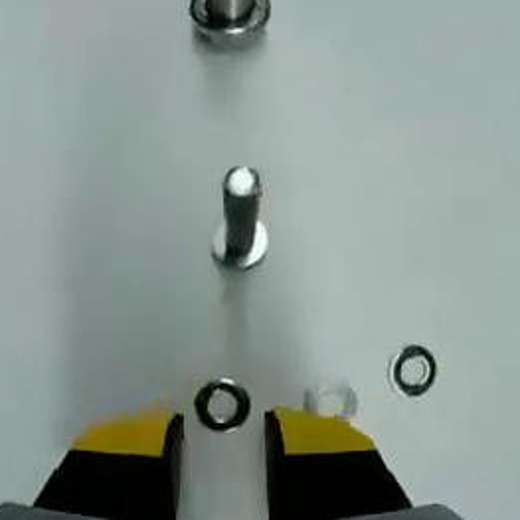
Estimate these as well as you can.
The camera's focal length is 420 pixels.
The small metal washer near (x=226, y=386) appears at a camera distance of 144 millimeters.
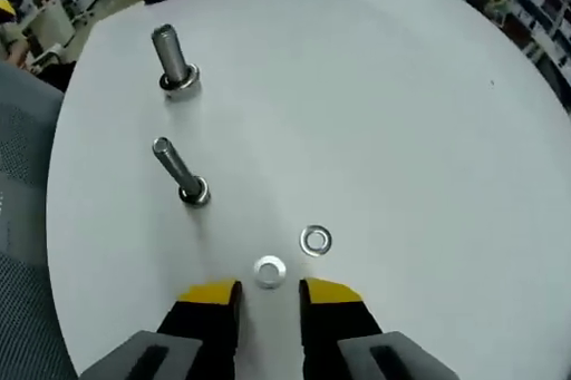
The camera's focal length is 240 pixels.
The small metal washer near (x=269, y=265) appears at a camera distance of 135 millimeters.
